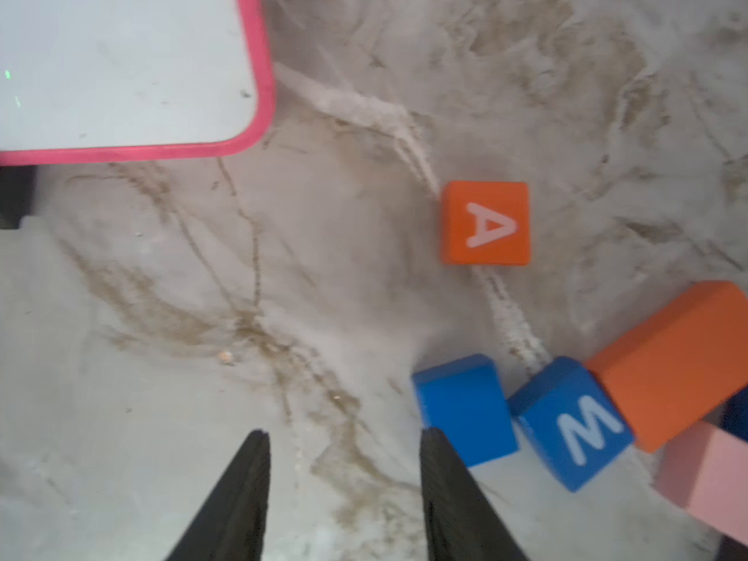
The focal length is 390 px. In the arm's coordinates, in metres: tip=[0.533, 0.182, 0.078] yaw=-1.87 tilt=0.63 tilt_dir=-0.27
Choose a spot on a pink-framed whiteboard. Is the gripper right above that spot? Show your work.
Pink-framed whiteboard: at (183, 57)
Going straight down, the gripper lands at: (352, 397)
Error right in the picture: about -0.050 m
Error up in the picture: about 0.100 m
Picture right, in the arm's axes = (cos(yaw), sin(yaw)) = (cos(-1.87), sin(-1.87)) = (-0.295, -0.956)
Picture up, in the arm's axes = (-sin(yaw), cos(yaw)) = (0.956, -0.295)
Move = error right * picture right + error up * picture up = -0.050 * (-0.295, -0.956) + 0.100 * (0.956, -0.295) = (0.110, 0.018) m
Goal = tip + move = (0.533, 0.182) + (0.110, 0.018) = (0.643, 0.200) m
Distance to move = sqrt(0.110^2 + 0.018^2) = 0.111 m
Lined up (within 0.02 m)? 0.111 >= 0.02, so no
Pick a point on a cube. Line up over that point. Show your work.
Cube: at (574, 427)
Going straight down, the gripper lands at: (352, 397)
Error right in the picture: about 0.077 m
Error up in the picture: about -0.006 m
Picture right, in the arm's axes = (cos(yaw), sin(yaw)) = (cos(-1.87), sin(-1.87)) = (-0.295, -0.956)
Picture up, in the arm's axes = (-sin(yaw), cos(yaw)) = (0.956, -0.295)
Move = error right * picture right + error up * picture up = 0.077 * (-0.295, -0.956) + (-0.006) * (0.956, -0.295) = (-0.028, -0.072) m
Goal = tip + move = (0.533, 0.182) + (-0.028, -0.072) = (0.505, 0.110) m
Distance to move = sqrt((-0.028)^2 + (-0.072)^2) = 0.077 m
Lined up to begin with (within 0.02 m)? 0.077 >= 0.02, so no
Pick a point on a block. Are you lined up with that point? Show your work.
Block: at (705, 345)
Going straight down, the gripper lands at: (352, 397)
Error right in the picture: about 0.124 m
Error up in the picture: about 0.021 m
Picture right, in the arm's axes = (cos(yaw), sin(yaw)) = (cos(-1.87), sin(-1.87)) = (-0.295, -0.956)
Picture up, in the arm's axes = (-sin(yaw), cos(yaw)) = (0.956, -0.295)
Move = error right * picture right + error up * picture up = 0.124 * (-0.295, -0.956) + 0.021 * (0.956, -0.295) = (-0.017, -0.125) m
Goal = tip + move = (0.533, 0.182) + (-0.017, -0.125) = (0.516, 0.057) m
Distance to move = sqrt((-0.017)^2 + (-0.125)^2) = 0.126 m
Lined up (within 0.02 m)? 0.126 >= 0.02, so no
